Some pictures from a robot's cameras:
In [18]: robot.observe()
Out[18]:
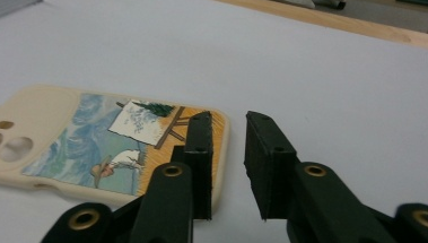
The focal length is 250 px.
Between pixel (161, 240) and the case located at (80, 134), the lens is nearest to pixel (161, 240).
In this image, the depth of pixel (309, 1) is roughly 163.2 centimeters.
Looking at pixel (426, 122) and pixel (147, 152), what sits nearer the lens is pixel (147, 152).
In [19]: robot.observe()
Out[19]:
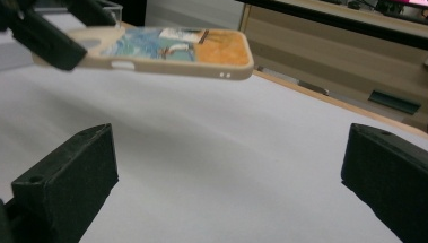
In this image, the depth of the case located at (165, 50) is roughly 19.2 centimeters.
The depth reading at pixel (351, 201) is 22.8 centimeters.
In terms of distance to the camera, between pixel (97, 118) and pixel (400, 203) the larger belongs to pixel (97, 118).
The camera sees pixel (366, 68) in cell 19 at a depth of 129.1 centimeters.
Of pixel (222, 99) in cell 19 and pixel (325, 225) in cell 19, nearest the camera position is pixel (325, 225) in cell 19.
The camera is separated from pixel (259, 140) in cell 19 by 28.4 centimeters.
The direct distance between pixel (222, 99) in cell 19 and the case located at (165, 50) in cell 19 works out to 17.4 centimeters.
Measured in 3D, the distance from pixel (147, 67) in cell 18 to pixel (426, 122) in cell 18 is 23.6 centimeters.
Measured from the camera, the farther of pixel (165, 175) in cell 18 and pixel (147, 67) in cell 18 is pixel (147, 67) in cell 18.
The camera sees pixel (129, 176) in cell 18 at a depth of 14.0 centimeters.
